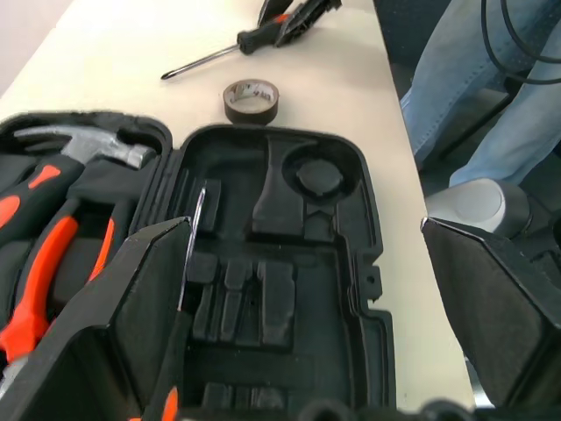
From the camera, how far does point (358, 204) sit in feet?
0.789

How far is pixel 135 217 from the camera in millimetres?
218

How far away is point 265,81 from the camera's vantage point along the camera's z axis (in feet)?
1.076

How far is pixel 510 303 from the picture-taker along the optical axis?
6.5cm

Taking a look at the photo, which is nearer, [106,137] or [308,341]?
[308,341]

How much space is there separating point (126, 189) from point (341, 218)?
0.147 metres

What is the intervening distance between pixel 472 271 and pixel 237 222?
18.0cm

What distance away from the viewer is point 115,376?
62 mm

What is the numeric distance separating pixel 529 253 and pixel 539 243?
1.5cm

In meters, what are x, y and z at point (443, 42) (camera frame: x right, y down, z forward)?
(0.343, -0.359, 0.731)

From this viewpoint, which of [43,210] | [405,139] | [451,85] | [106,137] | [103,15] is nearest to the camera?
[43,210]

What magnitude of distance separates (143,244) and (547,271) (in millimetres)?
399

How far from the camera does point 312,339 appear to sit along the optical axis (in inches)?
7.99

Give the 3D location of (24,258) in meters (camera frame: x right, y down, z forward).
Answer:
(-0.152, 0.028, 0.204)

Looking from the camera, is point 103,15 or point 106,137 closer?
point 106,137

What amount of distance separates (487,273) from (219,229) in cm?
18.6

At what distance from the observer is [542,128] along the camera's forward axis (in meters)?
0.679

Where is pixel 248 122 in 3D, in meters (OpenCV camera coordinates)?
(-0.028, -0.079, 0.308)

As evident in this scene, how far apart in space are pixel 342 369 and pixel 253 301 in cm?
6.3

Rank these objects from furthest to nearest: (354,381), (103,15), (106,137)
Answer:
(103,15)
(106,137)
(354,381)

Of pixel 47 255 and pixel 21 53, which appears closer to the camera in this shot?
pixel 47 255

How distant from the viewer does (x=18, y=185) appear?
0.755 feet

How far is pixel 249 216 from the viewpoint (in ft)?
0.790
